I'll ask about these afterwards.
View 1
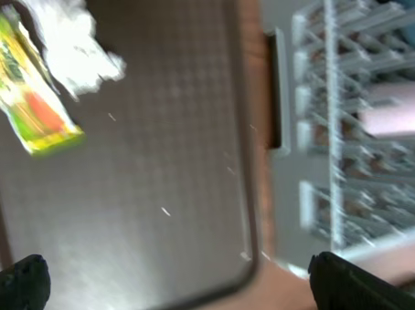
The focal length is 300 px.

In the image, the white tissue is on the left.
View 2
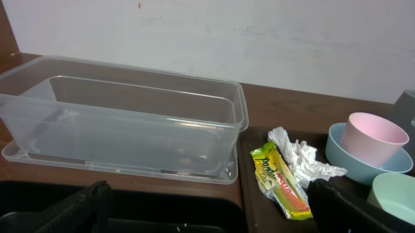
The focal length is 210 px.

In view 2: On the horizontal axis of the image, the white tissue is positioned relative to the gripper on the right.
